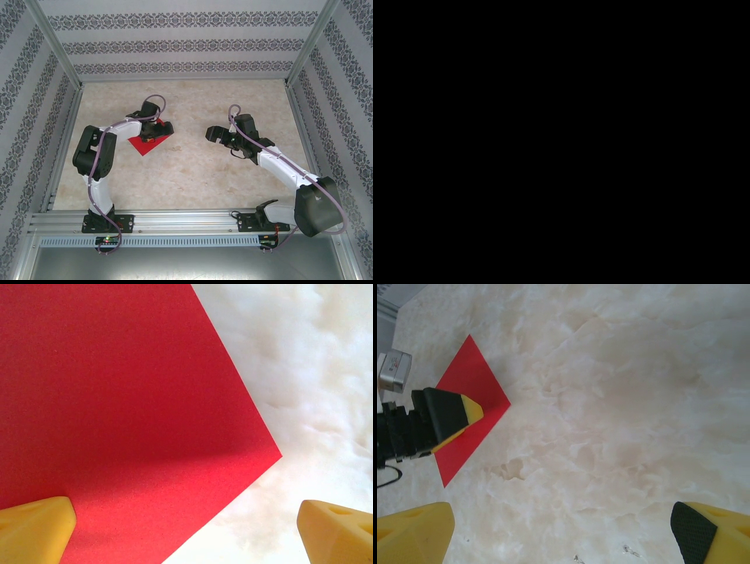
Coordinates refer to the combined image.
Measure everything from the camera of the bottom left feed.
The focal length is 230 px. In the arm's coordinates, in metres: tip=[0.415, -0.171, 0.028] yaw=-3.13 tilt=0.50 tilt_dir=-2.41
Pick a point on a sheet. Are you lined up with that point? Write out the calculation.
Sheet: pixel (117, 413)
Where the gripper would land: (172, 495)
Offset right in the image ≈ -0.025 m
Offset up in the image ≈ 0.039 m
Image right, in the arm's axes = (cos(yaw), sin(yaw)) = (cos(-3.13), sin(-3.13)) = (-1.000, -0.012)
Image up, in the arm's axes = (-sin(yaw), cos(yaw)) = (0.012, -1.000)
Move = offset right · image right + offset up · image up = -0.025 · (-1.000, -0.012) + 0.039 · (0.012, -1.000) = (0.025, -0.039) m
Goal = tip + move = (0.415, -0.171) + (0.025, -0.039) = (0.440, -0.210) m
Distance to move = √(0.025² + (-0.039)²) = 0.046 m
Lined up (within 0.02 m)? 0.046 ≥ 0.02, so no
